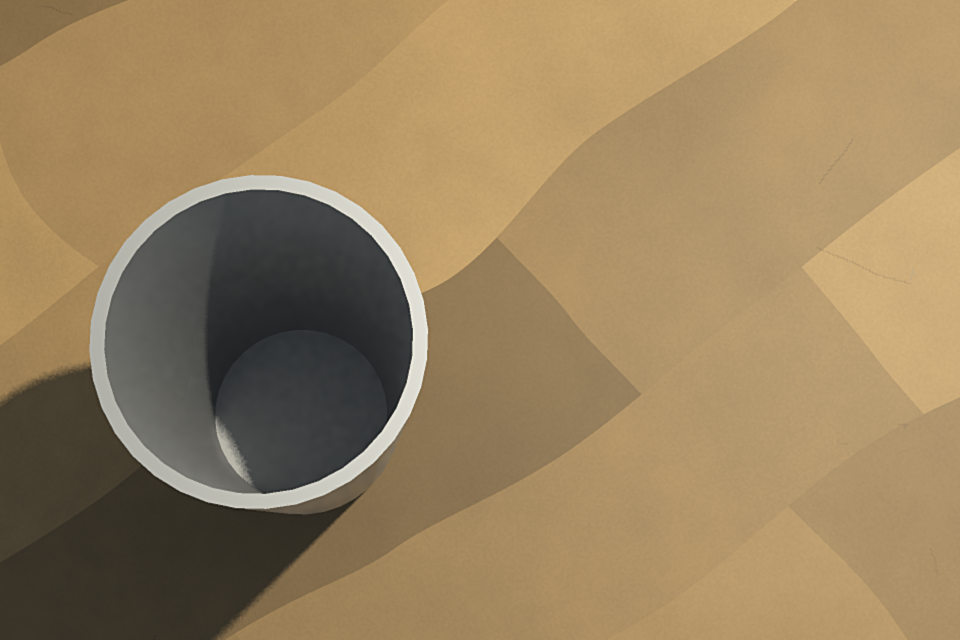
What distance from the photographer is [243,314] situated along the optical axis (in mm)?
598

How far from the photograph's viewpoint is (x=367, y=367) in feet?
2.04

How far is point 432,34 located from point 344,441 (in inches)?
4.17

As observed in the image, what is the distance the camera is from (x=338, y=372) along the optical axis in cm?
62.1

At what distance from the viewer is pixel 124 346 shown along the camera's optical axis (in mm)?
530

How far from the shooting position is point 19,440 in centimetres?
62.3

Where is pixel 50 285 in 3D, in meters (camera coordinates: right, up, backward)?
(-0.106, 0.009, -0.630)

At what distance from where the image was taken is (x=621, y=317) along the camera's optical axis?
627 mm

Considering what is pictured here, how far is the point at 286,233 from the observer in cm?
54.7

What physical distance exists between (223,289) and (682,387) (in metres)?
0.12

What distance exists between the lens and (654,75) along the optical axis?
638 mm

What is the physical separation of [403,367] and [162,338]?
0.06 metres

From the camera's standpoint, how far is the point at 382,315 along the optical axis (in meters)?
0.56

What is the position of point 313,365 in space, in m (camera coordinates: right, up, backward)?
(-0.041, -0.011, -0.621)

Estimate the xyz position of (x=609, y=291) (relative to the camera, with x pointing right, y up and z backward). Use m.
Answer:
(0.032, 0.007, -0.628)

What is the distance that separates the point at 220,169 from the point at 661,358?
12.0 centimetres

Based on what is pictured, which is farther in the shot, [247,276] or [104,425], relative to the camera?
[104,425]

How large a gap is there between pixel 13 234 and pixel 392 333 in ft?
0.40

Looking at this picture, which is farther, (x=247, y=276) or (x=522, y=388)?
(x=522, y=388)

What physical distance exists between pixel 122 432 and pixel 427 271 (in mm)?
137
